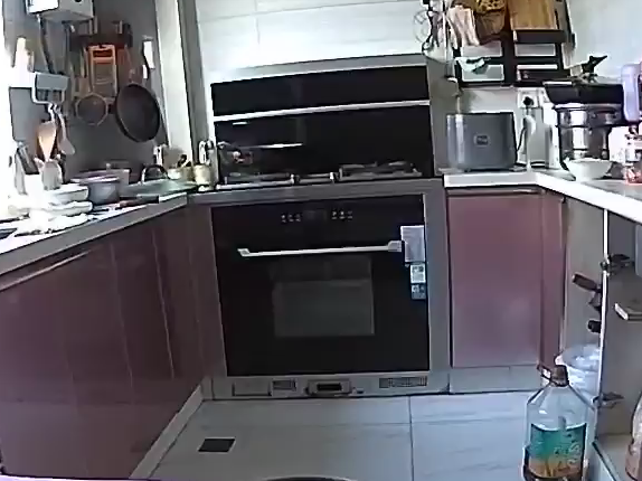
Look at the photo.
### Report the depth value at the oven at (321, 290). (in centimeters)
Somewhere near 250.4 cm.

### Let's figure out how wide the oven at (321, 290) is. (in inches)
Just about 32.7 in.

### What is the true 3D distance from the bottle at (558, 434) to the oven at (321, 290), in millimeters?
approx 1070 mm

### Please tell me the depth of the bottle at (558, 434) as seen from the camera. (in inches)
Its depth is about 66.5 in.

